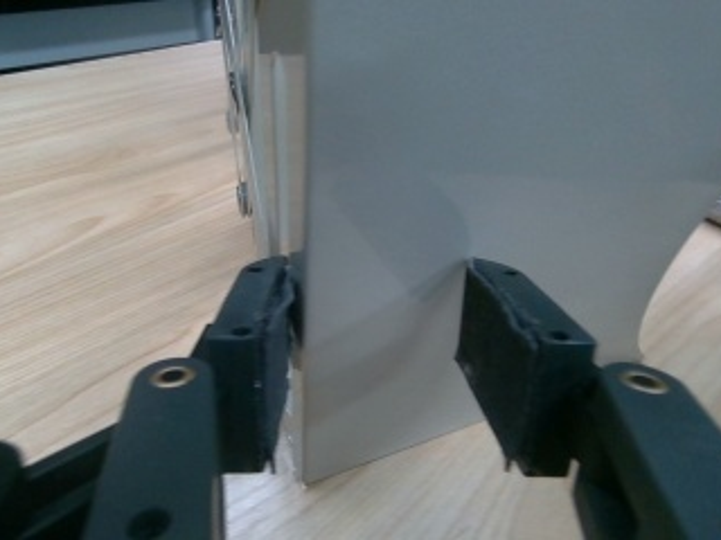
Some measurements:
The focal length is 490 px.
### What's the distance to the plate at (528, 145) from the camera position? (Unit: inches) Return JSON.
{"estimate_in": 3.5}

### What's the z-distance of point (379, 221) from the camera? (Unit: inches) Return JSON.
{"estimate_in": 3.3}

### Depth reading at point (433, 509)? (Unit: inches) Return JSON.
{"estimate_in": 5.6}

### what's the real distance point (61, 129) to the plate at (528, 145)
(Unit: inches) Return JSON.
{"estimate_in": 12.4}

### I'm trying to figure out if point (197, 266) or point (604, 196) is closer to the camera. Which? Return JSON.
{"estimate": "point (604, 196)"}

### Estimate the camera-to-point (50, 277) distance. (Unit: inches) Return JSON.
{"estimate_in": 7.8}

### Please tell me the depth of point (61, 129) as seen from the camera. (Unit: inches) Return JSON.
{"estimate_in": 11.9}

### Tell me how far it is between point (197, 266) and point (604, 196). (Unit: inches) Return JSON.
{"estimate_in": 6.5}

